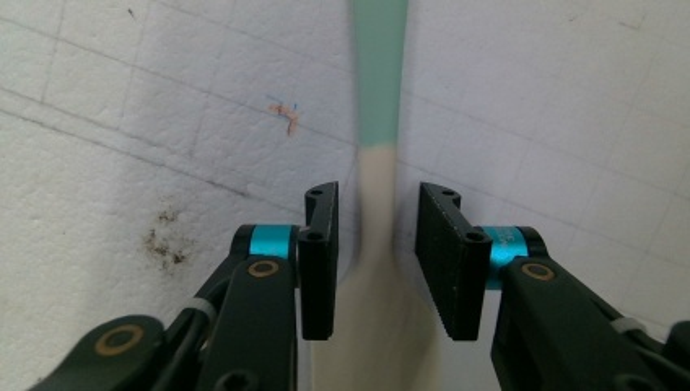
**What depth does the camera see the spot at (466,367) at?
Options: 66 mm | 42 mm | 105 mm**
105 mm

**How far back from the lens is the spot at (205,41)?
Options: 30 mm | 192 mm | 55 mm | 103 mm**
103 mm

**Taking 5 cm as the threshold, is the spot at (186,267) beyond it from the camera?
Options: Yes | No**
Yes

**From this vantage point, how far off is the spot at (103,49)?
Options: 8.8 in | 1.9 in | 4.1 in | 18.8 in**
4.1 in

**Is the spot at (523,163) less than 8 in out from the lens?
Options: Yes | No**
Yes

